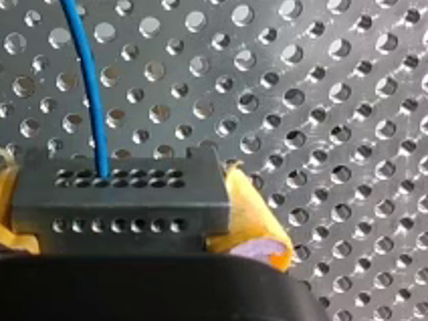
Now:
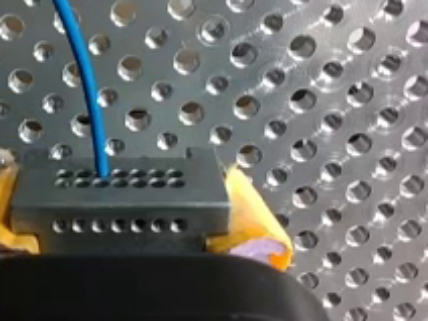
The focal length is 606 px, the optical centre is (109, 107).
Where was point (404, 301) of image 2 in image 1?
[423, 300]
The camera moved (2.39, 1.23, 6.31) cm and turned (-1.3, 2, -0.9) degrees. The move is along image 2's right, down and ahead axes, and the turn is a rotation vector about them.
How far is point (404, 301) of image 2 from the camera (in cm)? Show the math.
Same point in image 1: (423, 300)
Lens distortion: small
With the camera's turn undone = (423, 300) rotated by (1.3, -2, 0.9) degrees = (392, 286)
Parallax in y = 286 - 301 = -15 px
Pixels from centre = 286 - 107 = 179 px
Depth = (focal length · move down - pixels from centre · move ahead) / parallax = (606 · 1.23 - 179 · 6.31) / (-15) = (745.38 - 1129.49) / (-15) = -384.11 / (-15) = 25.6 cm
